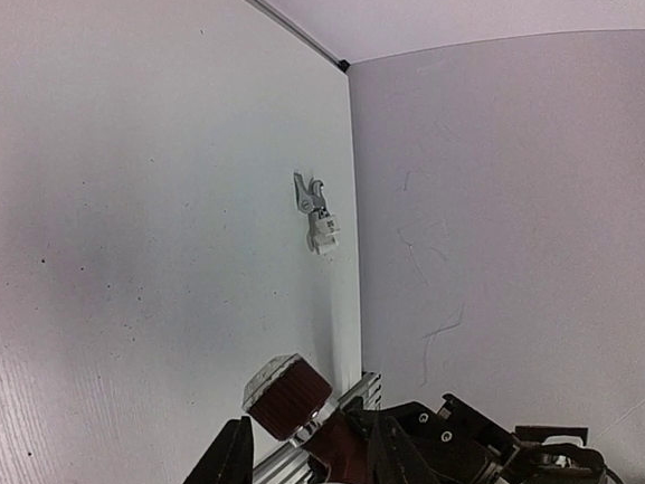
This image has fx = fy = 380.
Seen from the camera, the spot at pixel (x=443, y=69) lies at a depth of 756 mm.
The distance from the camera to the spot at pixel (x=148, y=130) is 356 mm.
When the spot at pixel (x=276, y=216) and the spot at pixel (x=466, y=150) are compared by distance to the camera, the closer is the spot at pixel (x=276, y=216).
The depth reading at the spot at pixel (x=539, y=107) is 669 mm.
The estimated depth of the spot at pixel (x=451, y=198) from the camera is 765 mm.
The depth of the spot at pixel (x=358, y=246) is 855 mm.
